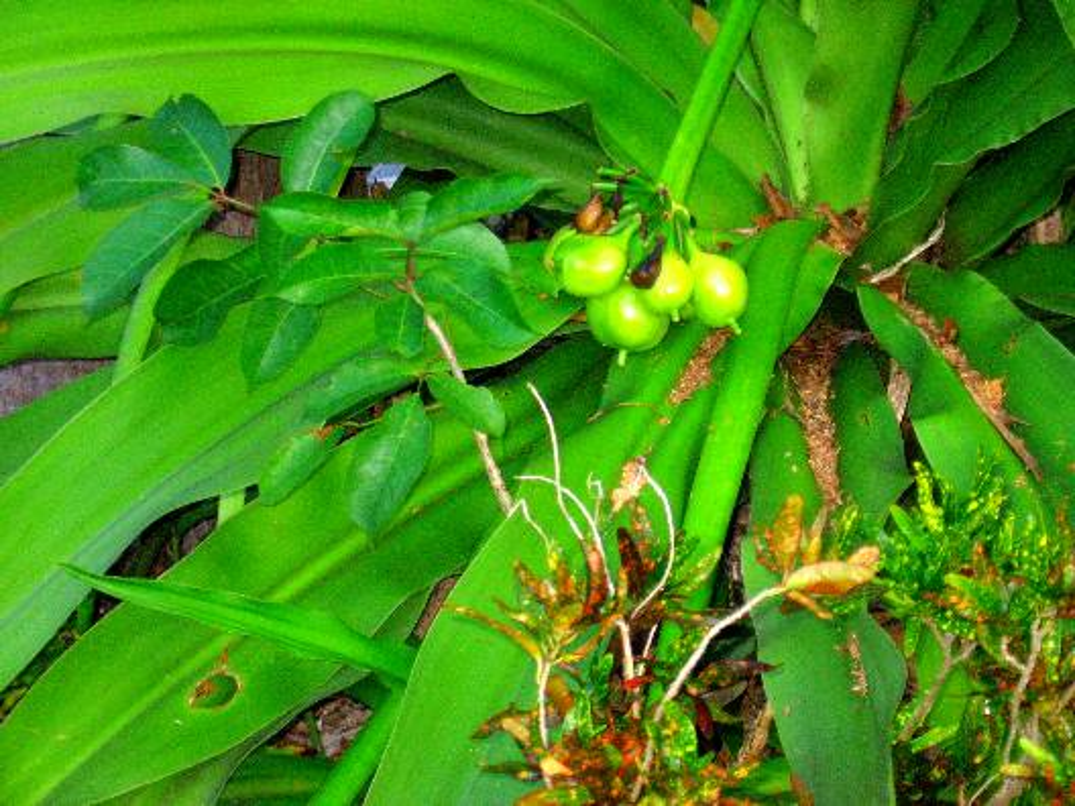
the cluster of green berries estimated length (meters) ... 0.12
the long strap-shaped green leaf at (746,385) camera depth (meters) ... 1.22
